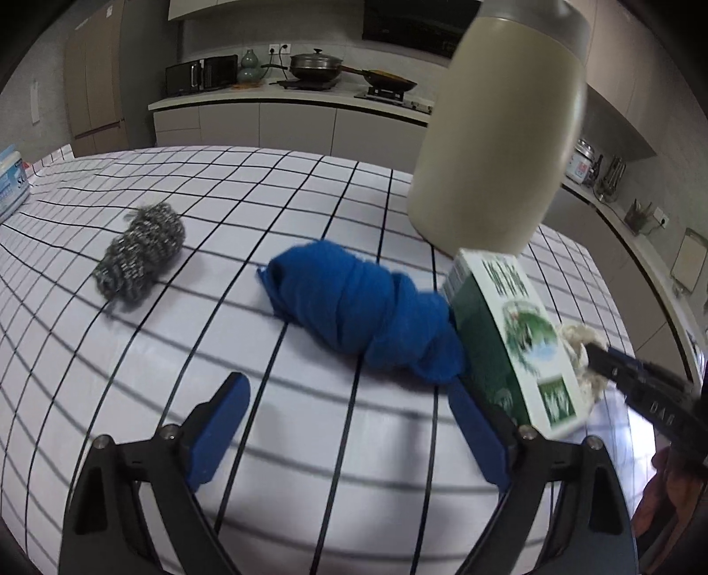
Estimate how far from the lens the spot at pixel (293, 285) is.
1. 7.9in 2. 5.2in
2
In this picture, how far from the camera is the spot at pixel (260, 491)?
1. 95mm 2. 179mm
1
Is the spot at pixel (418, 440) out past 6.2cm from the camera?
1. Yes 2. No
1
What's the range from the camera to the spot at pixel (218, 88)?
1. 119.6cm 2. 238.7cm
1
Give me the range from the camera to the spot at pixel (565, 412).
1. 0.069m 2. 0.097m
2
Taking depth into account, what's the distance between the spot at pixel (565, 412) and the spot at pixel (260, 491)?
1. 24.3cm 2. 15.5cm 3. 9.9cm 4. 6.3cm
2
